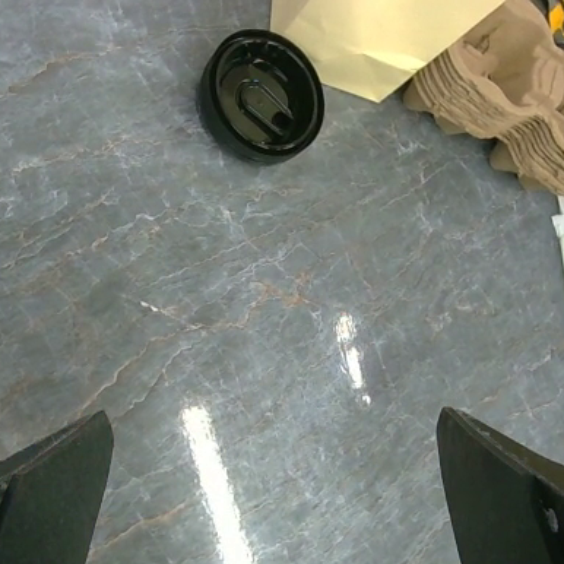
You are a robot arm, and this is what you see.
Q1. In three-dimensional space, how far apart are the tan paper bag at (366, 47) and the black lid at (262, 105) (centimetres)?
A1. Estimated: 8.6 centimetres.

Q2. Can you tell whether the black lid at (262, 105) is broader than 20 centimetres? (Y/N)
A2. N

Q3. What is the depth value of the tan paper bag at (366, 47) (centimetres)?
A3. Roughly 41.3 centimetres.

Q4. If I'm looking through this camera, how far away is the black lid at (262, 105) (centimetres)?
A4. Estimated at 41.6 centimetres.

